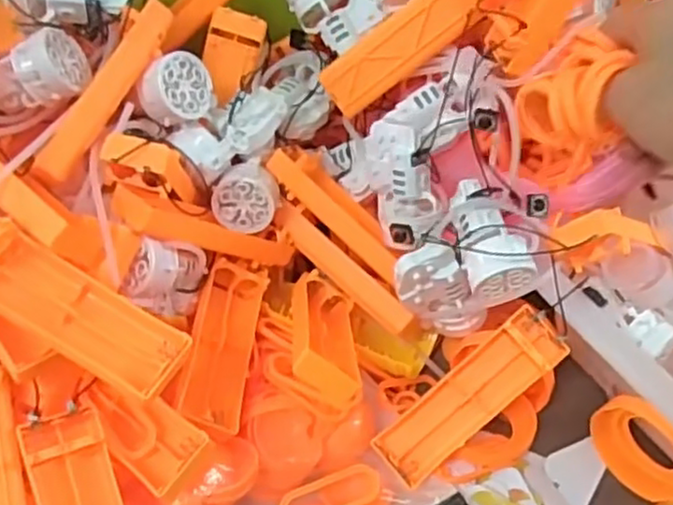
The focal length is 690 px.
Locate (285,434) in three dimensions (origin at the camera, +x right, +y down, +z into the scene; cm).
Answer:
(-2.7, 9.6, 36.3)

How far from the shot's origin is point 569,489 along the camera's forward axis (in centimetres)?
38.1

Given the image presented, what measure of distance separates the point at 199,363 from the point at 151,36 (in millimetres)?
175

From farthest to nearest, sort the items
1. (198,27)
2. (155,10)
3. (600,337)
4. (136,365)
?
1. (198,27)
2. (155,10)
3. (600,337)
4. (136,365)

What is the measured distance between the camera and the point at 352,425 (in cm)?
37.3

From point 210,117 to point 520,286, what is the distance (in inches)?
7.77

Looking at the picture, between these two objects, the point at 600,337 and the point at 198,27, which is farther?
the point at 198,27

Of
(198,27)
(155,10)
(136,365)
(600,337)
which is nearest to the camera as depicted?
(136,365)

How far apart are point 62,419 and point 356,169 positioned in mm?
214

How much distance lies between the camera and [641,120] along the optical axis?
0.948ft

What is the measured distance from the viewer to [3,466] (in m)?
0.29

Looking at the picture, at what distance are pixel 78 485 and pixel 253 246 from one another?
0.16 m

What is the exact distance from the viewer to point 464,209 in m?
0.38

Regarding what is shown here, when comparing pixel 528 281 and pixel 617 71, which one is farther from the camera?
pixel 528 281

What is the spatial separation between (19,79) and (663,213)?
0.34 metres

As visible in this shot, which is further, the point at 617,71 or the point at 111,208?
the point at 111,208

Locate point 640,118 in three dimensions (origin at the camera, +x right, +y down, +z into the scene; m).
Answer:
(0.128, -0.056, 0.289)

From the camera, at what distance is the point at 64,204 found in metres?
0.36

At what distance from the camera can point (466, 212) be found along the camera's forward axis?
375mm

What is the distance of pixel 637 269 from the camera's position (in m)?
0.37

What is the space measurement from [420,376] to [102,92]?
0.24 m

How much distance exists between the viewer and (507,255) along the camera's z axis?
35.7cm

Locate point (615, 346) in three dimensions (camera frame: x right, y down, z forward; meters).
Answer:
(0.137, 0.046, 0.334)
